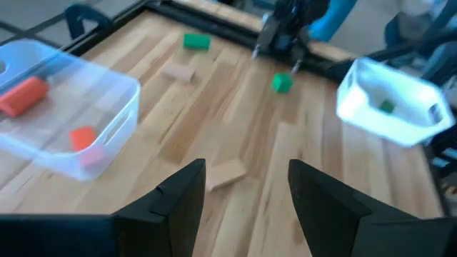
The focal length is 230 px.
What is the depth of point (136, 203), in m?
0.064
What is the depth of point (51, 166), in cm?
30.3
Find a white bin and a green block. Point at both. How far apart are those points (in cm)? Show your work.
White bin: at (375, 85), depth ≈ 54.6 cm
Green block: at (196, 41), depth ≈ 52.5 cm
Difference in the image plane ≈ 43.4 cm
Depth difference = 54.6 - 52.5 = 2.1 cm
Distance = sqrt(difference in the image plane^2 + depth difference^2) = sqrt(43.4^2 + 2.1^2) = 43.5 cm
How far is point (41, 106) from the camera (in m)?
0.358
